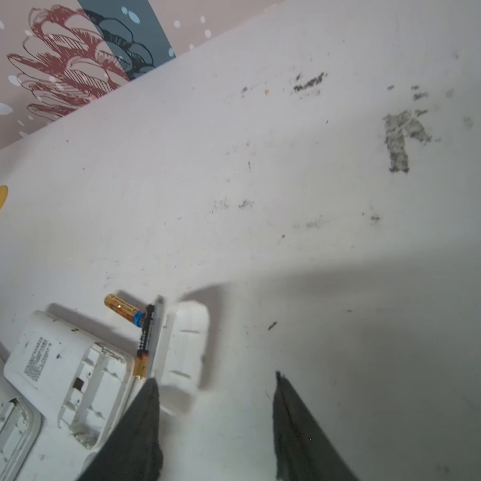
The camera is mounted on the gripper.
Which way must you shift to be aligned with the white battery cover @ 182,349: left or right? left
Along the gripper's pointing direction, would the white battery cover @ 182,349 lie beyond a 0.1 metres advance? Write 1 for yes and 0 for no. 0
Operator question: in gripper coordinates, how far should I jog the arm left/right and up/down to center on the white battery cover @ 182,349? 0.020 metres to the left and 0.051 metres down
